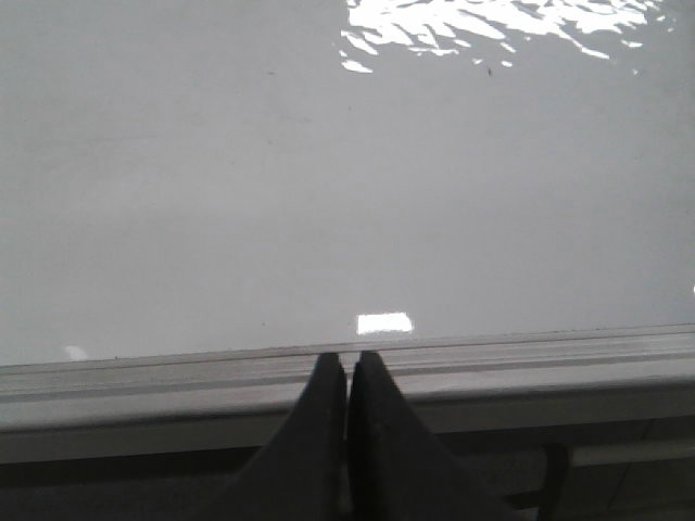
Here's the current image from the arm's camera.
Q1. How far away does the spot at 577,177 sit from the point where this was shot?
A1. 19.3cm

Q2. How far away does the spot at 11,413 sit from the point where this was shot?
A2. 16.1cm

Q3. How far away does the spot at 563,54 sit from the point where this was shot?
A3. 19.8cm

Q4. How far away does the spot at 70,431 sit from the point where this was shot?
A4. 16.1cm

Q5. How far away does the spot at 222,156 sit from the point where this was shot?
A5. 18.7cm

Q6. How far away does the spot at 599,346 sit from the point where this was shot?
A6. 18.4cm

